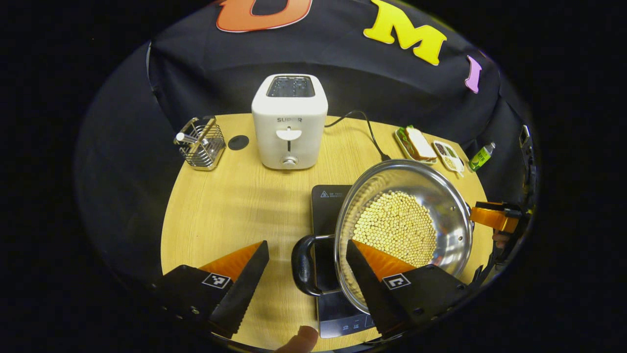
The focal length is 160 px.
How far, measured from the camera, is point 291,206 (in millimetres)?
289

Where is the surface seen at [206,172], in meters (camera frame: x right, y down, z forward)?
(-0.252, -0.017, 0.313)

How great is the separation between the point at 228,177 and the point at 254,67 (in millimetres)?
394

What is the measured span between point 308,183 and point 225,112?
45.0 cm

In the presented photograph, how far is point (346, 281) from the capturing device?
13.5cm

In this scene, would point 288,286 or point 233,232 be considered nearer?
point 288,286

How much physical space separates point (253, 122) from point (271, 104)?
243mm

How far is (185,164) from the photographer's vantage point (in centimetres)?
31.5

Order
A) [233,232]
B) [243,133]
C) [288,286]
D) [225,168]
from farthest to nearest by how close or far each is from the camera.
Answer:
[243,133] → [225,168] → [233,232] → [288,286]

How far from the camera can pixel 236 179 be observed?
0.310 meters

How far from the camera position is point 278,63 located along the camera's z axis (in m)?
0.349

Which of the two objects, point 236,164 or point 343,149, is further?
point 343,149

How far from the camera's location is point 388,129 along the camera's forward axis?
19.36 inches

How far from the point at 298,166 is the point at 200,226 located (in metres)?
0.255

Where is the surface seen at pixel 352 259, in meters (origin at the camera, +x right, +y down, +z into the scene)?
(0.039, 0.089, 0.131)

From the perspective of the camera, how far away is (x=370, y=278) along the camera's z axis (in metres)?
0.091

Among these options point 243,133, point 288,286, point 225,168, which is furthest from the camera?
point 243,133

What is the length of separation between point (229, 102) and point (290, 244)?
0.535 meters

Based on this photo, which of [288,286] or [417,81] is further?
[417,81]

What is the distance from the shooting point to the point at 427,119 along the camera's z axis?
23.56 inches

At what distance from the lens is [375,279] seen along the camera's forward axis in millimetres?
84

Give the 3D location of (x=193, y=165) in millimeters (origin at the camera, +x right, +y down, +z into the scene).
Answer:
(-290, -37, 299)

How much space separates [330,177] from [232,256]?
0.261m
